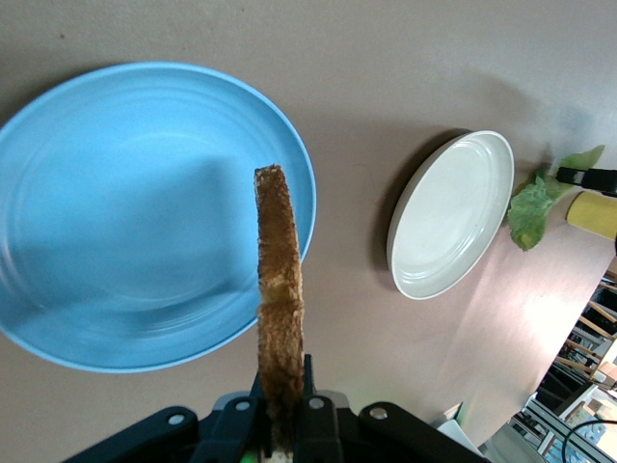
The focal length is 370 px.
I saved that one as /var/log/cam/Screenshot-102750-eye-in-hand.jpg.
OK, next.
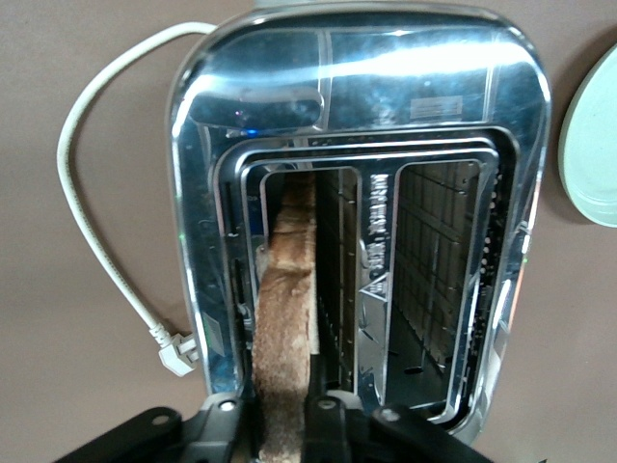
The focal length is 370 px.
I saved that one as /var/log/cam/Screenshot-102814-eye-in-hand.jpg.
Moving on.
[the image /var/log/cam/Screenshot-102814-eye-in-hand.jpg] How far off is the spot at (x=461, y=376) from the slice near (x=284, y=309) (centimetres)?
12.6 cm
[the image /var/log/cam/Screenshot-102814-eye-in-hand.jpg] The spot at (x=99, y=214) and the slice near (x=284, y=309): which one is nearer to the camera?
The slice near (x=284, y=309)
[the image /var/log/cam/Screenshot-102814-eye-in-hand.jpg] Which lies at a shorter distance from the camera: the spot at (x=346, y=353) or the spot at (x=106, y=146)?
The spot at (x=346, y=353)
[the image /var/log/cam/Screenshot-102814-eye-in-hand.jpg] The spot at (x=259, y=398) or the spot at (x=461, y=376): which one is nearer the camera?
The spot at (x=259, y=398)
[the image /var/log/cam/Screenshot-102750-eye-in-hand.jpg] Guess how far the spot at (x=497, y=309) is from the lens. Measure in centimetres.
68.1 cm
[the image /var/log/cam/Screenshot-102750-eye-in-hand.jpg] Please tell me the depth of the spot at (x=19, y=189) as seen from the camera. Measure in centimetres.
18.0 cm
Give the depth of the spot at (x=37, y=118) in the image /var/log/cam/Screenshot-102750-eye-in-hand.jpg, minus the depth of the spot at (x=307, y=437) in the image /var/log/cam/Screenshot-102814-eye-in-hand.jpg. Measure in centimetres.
7.3 cm
